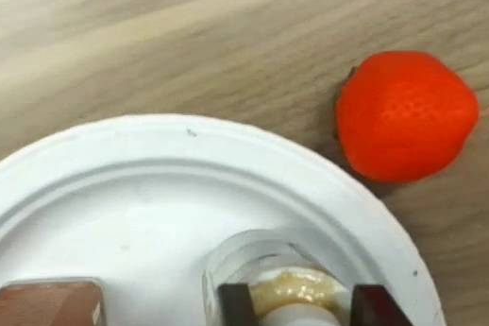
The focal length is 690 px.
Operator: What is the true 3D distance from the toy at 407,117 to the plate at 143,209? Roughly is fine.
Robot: 4 in.
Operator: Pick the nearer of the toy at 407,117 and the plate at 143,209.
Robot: The toy.
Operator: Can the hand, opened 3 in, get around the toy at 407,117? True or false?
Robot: True.
